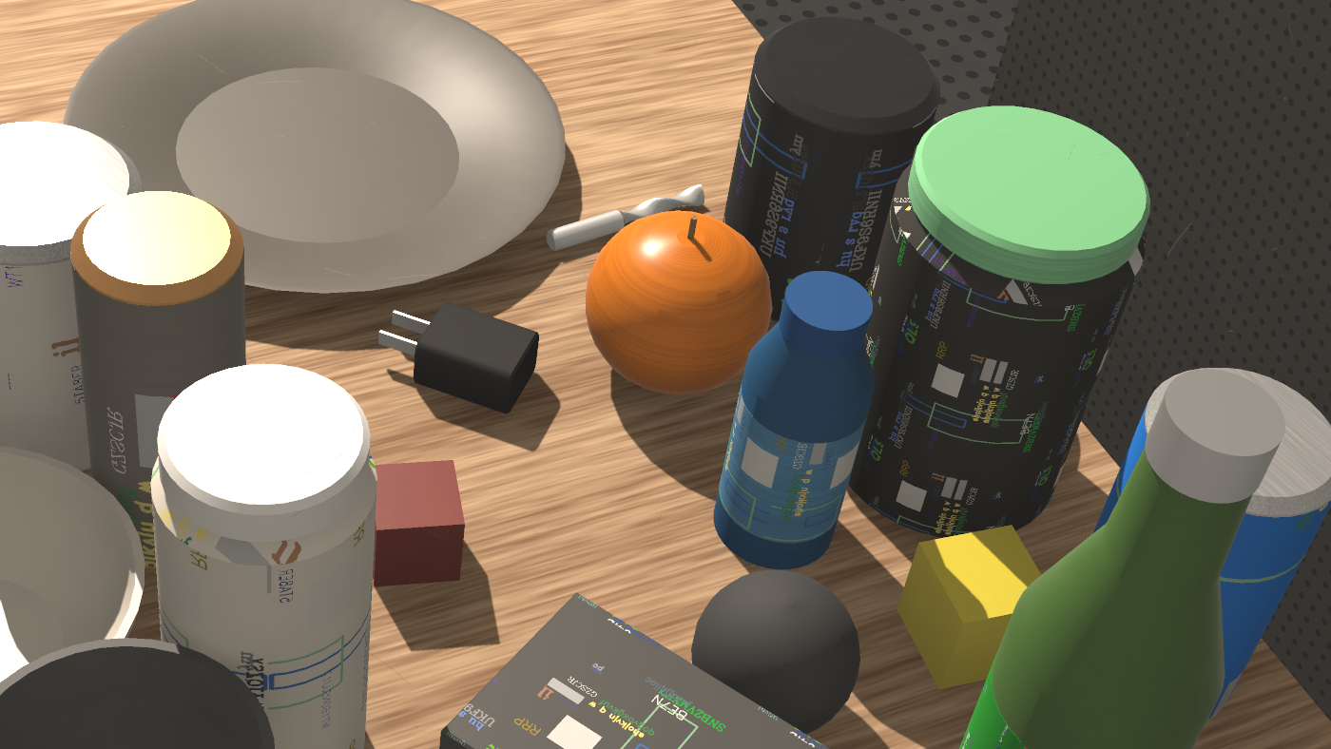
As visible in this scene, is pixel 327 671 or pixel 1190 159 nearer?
pixel 327 671

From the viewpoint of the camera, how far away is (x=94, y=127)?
86.1cm

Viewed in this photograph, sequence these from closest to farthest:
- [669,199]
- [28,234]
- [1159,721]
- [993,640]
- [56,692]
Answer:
1. [1159,721]
2. [56,692]
3. [28,234]
4. [993,640]
5. [669,199]

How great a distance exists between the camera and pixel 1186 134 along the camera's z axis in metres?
1.177

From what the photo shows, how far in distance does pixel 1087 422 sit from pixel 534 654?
0.780m

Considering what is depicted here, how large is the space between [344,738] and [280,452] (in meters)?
0.119

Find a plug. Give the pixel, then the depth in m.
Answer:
(469,355), 0.782 m

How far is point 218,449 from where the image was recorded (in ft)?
1.841

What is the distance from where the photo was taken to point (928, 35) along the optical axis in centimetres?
231.6

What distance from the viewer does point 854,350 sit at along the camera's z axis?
693 mm

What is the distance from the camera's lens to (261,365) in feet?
1.923

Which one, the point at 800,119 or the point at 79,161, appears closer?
the point at 79,161

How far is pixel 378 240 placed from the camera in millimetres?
847

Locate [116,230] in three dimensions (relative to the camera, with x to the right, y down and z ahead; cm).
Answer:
(-17.2, -4.5, 64.1)

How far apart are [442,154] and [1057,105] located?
1.709ft

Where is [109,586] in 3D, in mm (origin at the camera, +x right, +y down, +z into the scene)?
(-185, 71, 683)

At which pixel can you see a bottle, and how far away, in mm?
[1138, 590], 529 mm

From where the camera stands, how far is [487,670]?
0.704 meters

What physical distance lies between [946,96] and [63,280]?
65.48 inches
